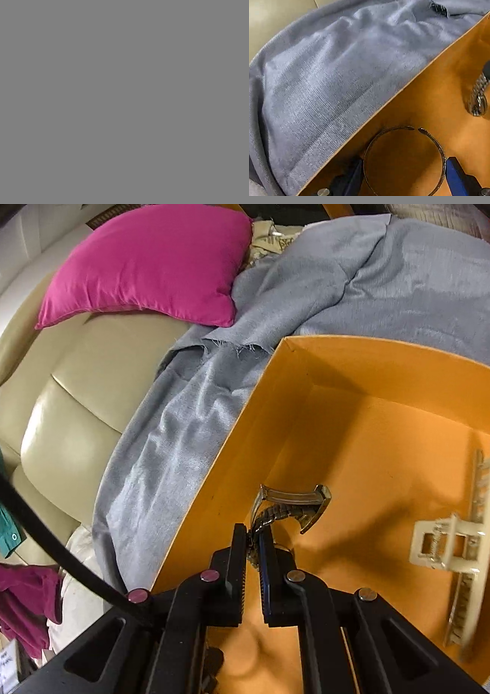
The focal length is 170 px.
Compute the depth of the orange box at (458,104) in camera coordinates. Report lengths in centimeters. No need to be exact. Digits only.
16
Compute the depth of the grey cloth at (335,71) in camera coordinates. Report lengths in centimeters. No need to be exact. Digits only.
21
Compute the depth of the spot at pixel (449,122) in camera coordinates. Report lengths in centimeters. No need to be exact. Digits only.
15
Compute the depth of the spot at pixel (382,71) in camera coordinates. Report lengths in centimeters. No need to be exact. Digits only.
21
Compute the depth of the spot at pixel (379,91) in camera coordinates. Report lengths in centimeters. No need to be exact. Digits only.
19
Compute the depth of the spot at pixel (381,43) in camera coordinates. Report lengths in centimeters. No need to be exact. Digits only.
24
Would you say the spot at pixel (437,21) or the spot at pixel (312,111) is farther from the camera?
spot at pixel (437,21)
